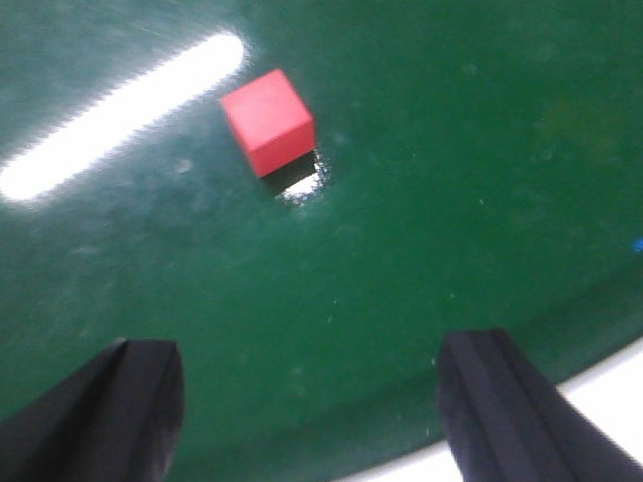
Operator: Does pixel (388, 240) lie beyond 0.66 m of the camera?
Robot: no
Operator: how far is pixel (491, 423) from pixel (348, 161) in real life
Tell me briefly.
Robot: About 0.236 m apart.
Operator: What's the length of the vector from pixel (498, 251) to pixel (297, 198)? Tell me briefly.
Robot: Around 0.110 m.
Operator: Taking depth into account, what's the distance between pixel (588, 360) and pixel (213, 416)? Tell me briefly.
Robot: Estimated: 0.184 m.
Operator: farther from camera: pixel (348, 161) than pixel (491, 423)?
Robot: yes
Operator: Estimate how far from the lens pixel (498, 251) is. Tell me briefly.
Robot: I'd say 0.298 m.
